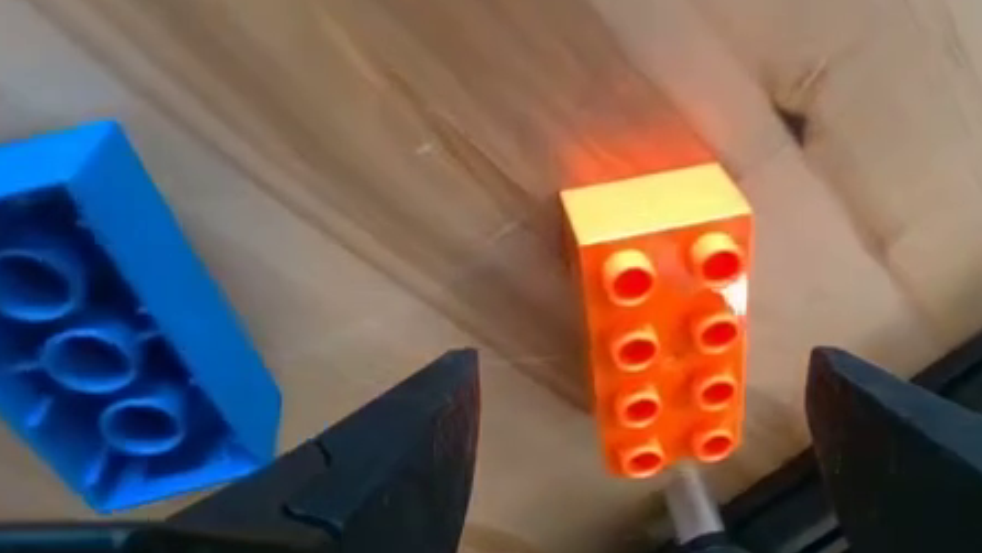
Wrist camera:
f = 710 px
Query: How far away along the pointing direction is the orange eight-stud brick at column 663, row 347 from the gripper fingertips? A rough figure will do.
Result: about 1 inch
Query: does the gripper's pointing line pass within 2 inches of the blue brick at column 75, row 307
Result: no
